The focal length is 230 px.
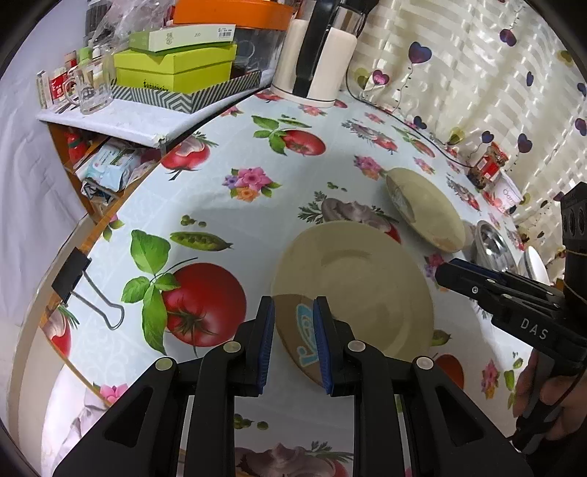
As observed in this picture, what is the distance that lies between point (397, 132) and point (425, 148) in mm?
87

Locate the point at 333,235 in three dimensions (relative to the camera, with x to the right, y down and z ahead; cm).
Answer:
(3.5, -0.9, 19.0)

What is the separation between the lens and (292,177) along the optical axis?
25.1 centimetres

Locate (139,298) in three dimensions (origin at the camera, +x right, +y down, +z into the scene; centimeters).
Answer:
(-11.9, 4.1, 14.5)

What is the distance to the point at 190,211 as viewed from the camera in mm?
197

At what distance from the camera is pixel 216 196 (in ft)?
0.697

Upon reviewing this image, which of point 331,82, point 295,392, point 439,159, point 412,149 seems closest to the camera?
point 295,392

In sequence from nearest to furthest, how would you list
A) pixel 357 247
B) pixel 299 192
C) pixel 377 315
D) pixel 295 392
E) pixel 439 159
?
pixel 295 392 → pixel 377 315 → pixel 357 247 → pixel 299 192 → pixel 439 159

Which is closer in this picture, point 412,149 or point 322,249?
point 322,249

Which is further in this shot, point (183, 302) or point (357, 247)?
point (357, 247)

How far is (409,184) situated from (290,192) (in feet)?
0.612

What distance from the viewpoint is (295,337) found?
13.9 centimetres

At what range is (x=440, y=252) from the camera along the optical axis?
0.250 metres

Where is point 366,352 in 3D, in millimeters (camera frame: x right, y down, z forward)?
(27, 39, 73)

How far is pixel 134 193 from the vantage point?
189 mm

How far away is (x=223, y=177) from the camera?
0.748 ft

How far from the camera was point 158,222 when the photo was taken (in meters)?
0.182

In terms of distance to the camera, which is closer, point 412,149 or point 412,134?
point 412,149

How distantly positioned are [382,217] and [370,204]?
0.022m

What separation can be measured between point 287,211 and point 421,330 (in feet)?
0.555

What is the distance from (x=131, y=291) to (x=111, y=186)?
52.9 cm

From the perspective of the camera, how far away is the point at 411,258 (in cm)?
19.7

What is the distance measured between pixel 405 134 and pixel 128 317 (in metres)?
0.611
